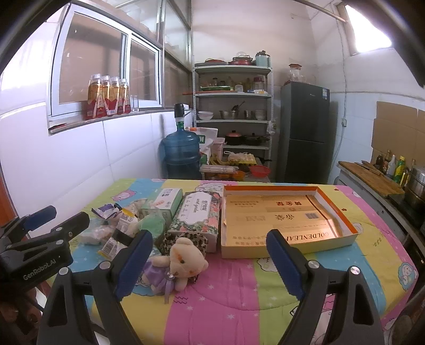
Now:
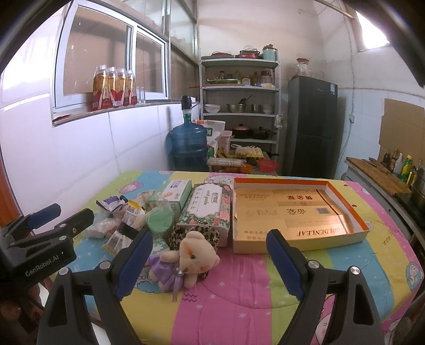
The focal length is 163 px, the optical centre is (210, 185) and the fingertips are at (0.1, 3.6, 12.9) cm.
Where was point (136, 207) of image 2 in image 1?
[129, 215]
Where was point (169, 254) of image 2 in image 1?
[160, 259]
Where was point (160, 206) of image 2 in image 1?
[152, 214]
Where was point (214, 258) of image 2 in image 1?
[202, 263]
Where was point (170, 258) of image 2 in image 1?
[161, 263]
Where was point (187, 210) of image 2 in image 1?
[178, 217]
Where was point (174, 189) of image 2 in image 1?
[165, 197]
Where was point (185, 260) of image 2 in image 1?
[175, 264]
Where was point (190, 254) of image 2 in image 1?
[179, 259]
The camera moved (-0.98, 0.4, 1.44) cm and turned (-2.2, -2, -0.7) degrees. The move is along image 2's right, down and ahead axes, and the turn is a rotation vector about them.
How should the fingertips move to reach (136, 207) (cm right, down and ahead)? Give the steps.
In image 1: (129, 215)
Lens distortion: too large to triangulate
Depth ≈ 28.2 cm
Right of the camera ≈ -13.9 cm
Down from the camera ≈ 4.2 cm
Offset = (right, down, depth) - fingertips = (-13.9, 4.2, 28.2) - (0.1, 3.6, 12.9) = (-14.0, 0.6, 15.3) cm
Would the fingertips close on that exact spot? no
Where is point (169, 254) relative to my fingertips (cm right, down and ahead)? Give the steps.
In image 1: (160, 259)
Lens distortion: too large to triangulate
Depth ≈ 19.8 cm
Right of the camera ≈ -5.4 cm
Down from the camera ≈ 9.2 cm
Offset = (right, down, depth) - fingertips = (-5.4, 9.2, 19.8) - (0.1, 3.6, 12.9) = (-5.5, 5.6, 6.9) cm
Would the fingertips close on that exact spot? no
